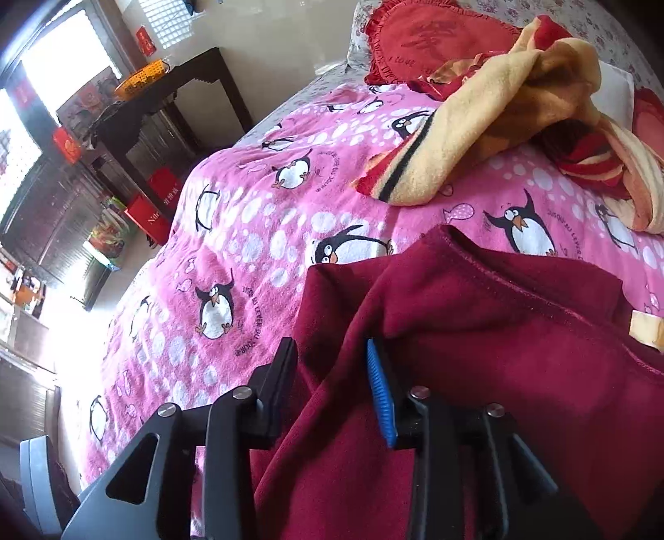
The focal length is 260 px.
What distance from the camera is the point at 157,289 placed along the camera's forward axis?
0.710 feet

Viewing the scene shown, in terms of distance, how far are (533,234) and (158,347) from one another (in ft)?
0.948

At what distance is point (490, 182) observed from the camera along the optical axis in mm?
138

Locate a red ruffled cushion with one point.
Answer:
[436, 42]

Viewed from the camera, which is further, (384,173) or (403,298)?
(384,173)

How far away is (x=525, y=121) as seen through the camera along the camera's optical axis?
0.359ft

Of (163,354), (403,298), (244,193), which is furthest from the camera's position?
(244,193)

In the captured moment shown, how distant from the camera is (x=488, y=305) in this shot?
100mm

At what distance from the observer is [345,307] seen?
0.424ft

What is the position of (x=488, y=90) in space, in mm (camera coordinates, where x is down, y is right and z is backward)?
(-117, 96, -103)

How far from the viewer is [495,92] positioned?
3.97 inches

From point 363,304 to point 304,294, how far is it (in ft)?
0.111

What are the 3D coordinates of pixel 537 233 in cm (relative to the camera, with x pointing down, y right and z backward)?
(-2.8, 12.2, -11.5)

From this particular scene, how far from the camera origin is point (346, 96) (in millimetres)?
378

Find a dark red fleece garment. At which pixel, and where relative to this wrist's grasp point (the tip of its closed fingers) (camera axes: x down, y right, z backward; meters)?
(477, 341), offset (-0.007, 0.067, 0.025)

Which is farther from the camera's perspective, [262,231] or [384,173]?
[262,231]

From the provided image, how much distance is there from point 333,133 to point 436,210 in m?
0.167

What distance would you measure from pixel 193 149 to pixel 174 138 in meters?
0.217

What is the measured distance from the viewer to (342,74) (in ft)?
1.767
